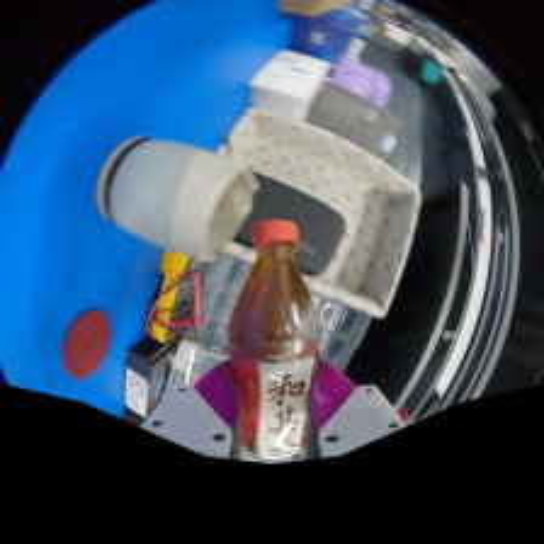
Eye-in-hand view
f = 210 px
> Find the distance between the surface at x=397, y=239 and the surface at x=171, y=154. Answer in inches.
14.3 inches
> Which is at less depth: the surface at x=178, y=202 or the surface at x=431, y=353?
the surface at x=178, y=202
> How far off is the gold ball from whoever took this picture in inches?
can't see any gold ball
